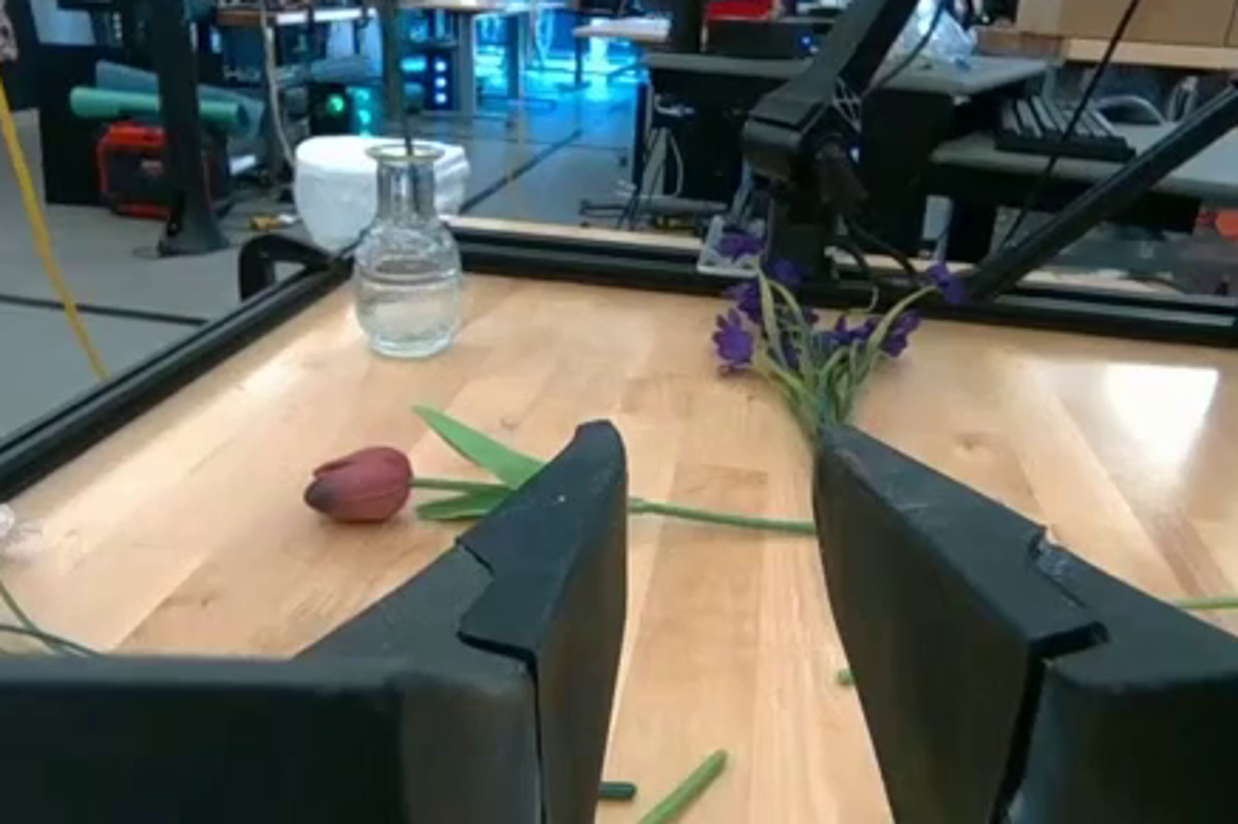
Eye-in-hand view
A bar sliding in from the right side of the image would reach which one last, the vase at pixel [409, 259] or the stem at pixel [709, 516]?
The vase.
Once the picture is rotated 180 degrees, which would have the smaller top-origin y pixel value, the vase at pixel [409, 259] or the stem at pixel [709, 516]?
The stem.
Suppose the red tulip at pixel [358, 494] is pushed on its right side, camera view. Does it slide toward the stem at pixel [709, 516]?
No.
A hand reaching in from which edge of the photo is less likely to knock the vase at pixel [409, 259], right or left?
Right.
